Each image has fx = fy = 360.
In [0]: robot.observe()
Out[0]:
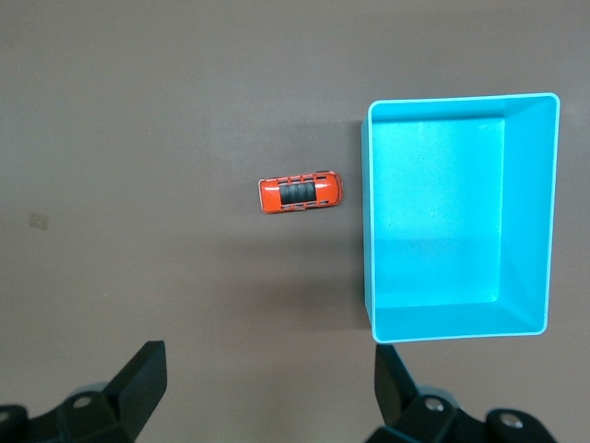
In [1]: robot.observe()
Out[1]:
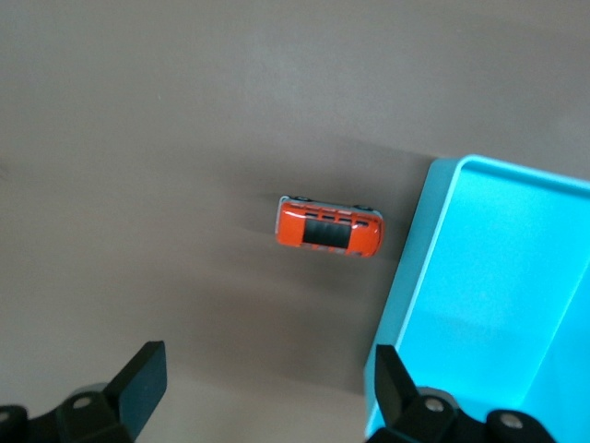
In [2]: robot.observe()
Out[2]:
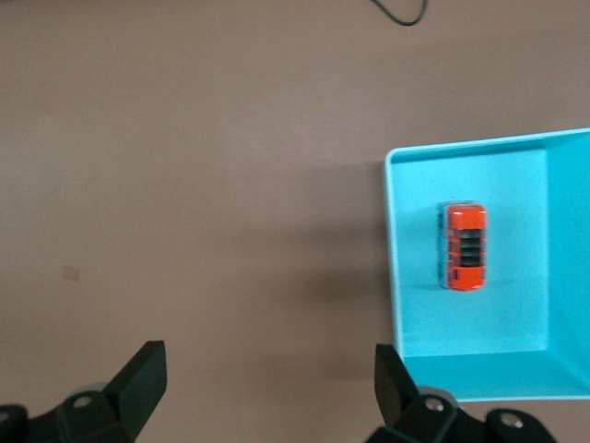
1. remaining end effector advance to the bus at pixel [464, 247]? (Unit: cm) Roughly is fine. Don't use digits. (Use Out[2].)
Twenty-nine centimetres
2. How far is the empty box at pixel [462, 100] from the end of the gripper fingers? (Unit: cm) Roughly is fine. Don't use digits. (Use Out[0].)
Forty centimetres
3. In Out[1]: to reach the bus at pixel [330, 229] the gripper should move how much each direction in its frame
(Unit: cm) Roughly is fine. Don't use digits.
Right five centimetres, up three centimetres, forward twenty-one centimetres
